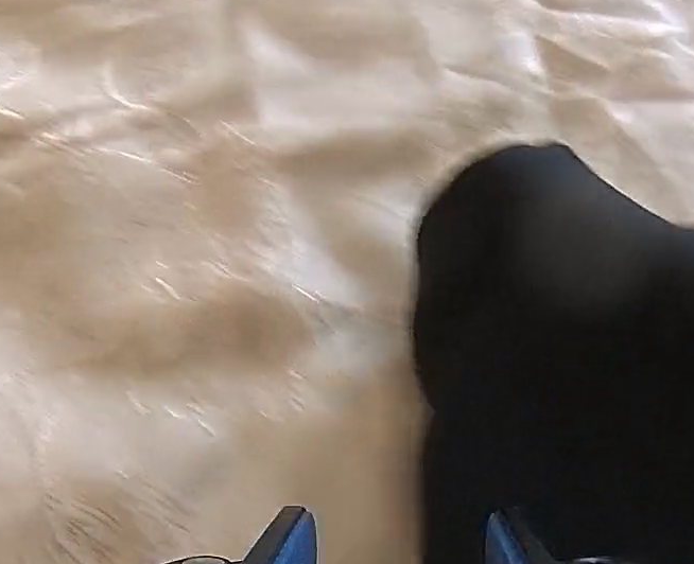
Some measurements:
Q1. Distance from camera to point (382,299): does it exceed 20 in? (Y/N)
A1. N

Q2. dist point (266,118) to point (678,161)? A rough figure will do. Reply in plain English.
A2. A string stretched from point (266,118) to point (678,161) would measure 14 cm.

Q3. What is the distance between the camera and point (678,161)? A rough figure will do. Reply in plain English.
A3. Point (678,161) has a depth from the camera of 26 cm.

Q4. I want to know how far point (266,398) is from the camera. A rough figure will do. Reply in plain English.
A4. Measured from the camera, point (266,398) is 22 cm away.

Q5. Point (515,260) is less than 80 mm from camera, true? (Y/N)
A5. N

